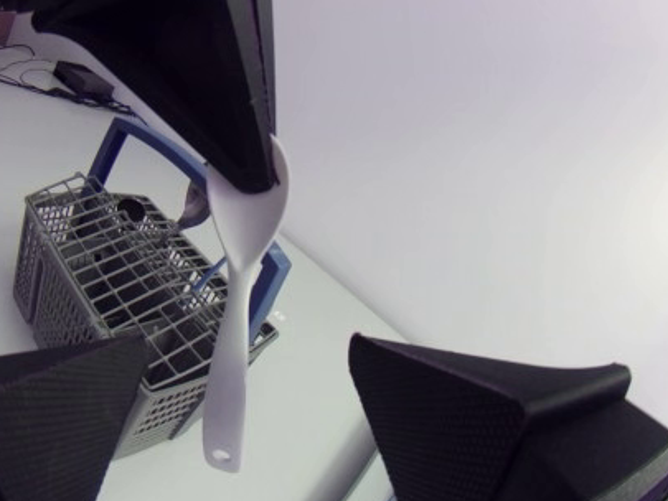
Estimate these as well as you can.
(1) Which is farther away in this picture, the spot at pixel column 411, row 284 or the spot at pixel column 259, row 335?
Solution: the spot at pixel column 411, row 284
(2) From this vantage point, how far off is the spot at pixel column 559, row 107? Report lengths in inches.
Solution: 24.5 in
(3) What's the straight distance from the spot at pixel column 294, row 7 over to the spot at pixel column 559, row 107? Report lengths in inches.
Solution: 25.2 in
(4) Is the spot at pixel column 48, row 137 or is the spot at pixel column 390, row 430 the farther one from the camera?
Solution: the spot at pixel column 48, row 137
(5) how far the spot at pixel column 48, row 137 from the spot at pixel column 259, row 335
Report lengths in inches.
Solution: 25.1 in
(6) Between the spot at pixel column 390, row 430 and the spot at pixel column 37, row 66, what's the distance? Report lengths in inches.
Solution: 56.9 in
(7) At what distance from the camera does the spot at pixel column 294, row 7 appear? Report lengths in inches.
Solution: 30.2 in
